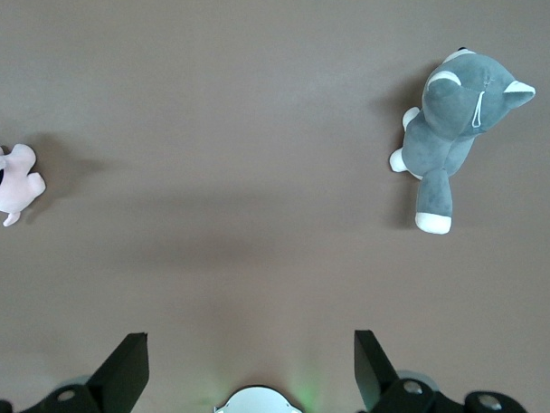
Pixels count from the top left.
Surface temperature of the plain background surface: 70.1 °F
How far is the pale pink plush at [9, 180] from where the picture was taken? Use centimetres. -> 57.6 cm
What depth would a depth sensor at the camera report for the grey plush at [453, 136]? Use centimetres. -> 50.1 cm
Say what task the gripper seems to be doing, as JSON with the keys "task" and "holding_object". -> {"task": "approaching or picking up plush toys", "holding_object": false}
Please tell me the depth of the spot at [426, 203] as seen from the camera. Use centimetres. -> 53.1 cm
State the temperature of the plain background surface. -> 70.1 °F
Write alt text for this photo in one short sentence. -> A blue-grey plush animal and a partly visible pale pink plush lie on a plain surface above a gripper's black fingers.
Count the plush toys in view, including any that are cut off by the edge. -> Two plush toys
